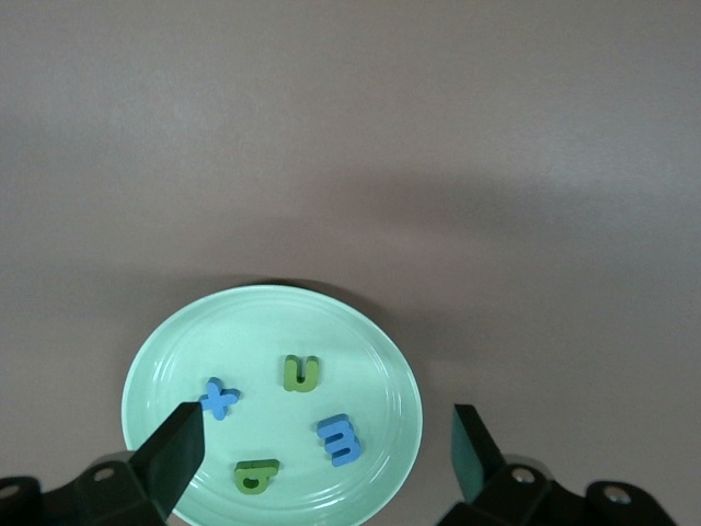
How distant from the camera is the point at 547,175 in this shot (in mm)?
276

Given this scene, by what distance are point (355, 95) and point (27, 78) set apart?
19.2 cm

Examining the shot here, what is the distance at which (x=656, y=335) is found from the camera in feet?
1.02

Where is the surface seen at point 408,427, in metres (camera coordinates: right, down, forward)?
(0.038, 0.112, 0.295)

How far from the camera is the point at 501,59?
25.7cm

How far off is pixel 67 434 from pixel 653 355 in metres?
0.43

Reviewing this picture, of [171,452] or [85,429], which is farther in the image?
[85,429]

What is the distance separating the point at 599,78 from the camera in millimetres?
263

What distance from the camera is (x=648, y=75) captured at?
0.26m

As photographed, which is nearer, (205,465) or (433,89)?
(433,89)

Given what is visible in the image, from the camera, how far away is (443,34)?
0.827ft

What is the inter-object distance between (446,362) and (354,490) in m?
0.12

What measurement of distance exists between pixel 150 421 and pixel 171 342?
62 millimetres

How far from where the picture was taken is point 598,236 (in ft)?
0.95

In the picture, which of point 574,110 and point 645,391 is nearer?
point 574,110

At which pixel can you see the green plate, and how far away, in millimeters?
[382, 362], 292 millimeters

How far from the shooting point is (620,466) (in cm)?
33.6

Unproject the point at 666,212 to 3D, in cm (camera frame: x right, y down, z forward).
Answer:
(21.3, -3.8, 28.7)
